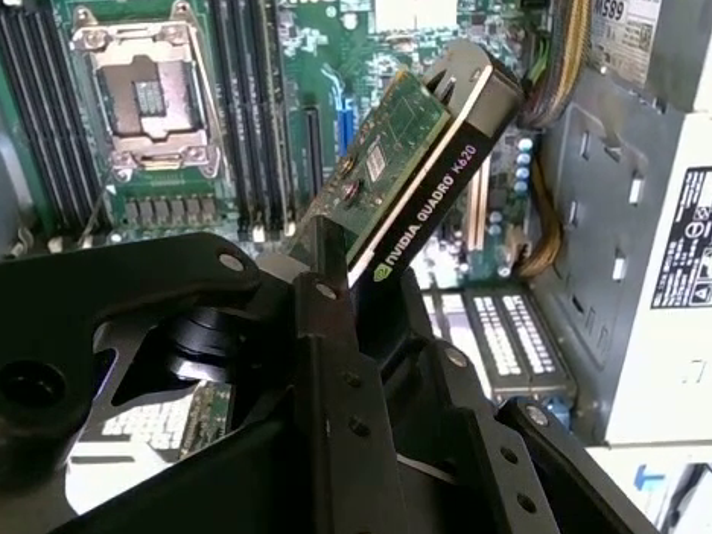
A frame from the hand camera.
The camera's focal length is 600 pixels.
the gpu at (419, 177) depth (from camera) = 133 mm
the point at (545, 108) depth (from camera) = 288 mm
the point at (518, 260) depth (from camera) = 375 mm
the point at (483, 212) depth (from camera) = 385 mm
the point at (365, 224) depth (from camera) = 140 mm
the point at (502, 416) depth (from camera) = 112 mm
